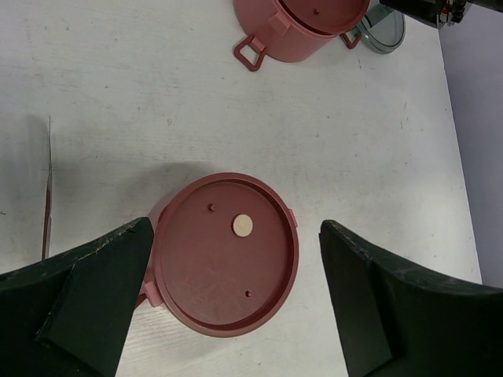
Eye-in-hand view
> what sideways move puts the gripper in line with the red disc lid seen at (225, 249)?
left 1.3 cm
